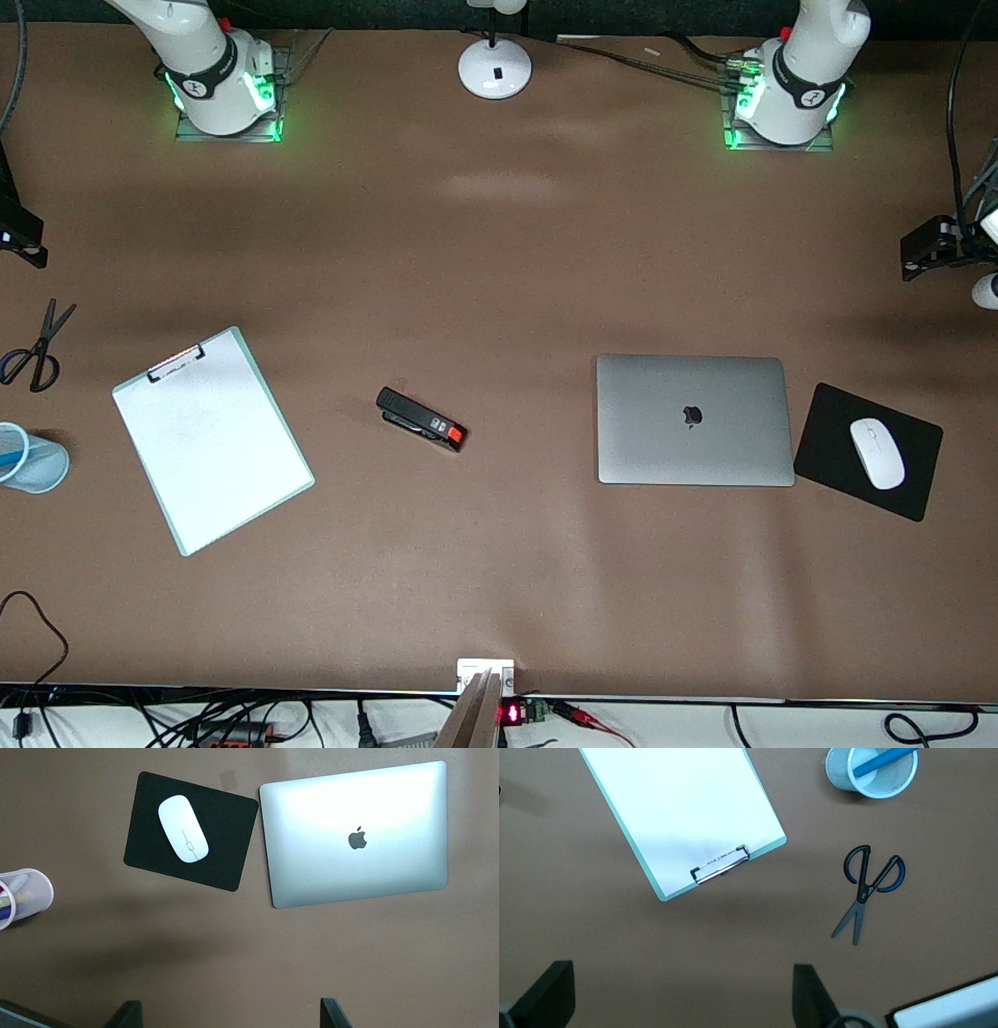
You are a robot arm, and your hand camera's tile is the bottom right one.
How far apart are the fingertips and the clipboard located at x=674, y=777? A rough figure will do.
43 cm, roughly.
